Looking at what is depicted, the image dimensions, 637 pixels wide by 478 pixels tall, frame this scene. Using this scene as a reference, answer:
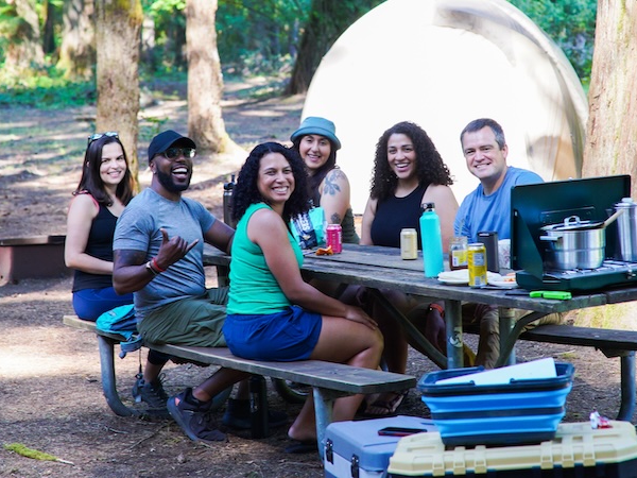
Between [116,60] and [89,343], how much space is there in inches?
190

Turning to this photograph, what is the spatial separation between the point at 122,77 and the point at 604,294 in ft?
27.3

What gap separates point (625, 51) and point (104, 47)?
6679 mm

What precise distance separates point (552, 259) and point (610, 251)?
34 cm

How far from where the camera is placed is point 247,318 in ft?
14.8

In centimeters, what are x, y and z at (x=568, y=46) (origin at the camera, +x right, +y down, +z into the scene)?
(559, -431, 2235)

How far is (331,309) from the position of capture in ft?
14.7

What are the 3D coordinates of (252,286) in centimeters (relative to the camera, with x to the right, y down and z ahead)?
(-30, 21, 451)

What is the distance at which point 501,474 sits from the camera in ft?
10.8

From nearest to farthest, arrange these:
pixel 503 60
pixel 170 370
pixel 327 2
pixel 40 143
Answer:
pixel 170 370
pixel 503 60
pixel 40 143
pixel 327 2

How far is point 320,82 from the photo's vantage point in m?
11.6

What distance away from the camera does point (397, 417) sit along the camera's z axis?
13.1ft

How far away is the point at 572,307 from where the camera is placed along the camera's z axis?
358 cm

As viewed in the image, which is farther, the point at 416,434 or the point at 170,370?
the point at 170,370

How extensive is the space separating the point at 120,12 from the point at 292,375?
7.76 meters

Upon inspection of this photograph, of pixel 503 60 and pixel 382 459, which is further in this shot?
pixel 503 60

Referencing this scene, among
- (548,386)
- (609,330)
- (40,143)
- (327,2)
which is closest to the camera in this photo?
(548,386)

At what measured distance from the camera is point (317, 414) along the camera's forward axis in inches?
166

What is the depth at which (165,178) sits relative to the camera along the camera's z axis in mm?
5024

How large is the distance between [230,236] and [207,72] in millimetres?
11195

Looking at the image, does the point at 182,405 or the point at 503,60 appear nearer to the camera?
the point at 182,405

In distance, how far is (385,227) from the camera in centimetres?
560

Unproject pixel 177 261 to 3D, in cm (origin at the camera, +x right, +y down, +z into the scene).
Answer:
(-70, 11, 500)
